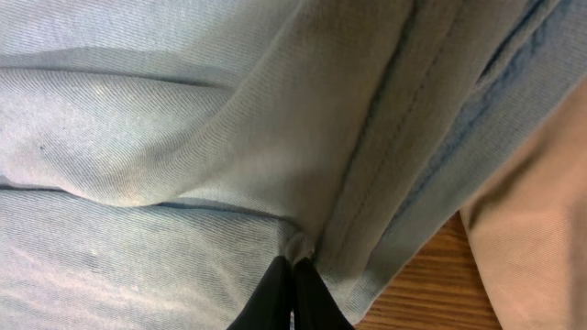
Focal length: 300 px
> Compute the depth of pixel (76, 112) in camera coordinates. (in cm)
9.1 cm
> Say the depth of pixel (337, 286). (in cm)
10.5 cm
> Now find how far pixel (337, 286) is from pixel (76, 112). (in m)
0.103 m
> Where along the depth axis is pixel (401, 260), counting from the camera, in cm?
10.1 cm
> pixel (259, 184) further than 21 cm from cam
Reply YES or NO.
NO
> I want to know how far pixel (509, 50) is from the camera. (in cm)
7.1 cm
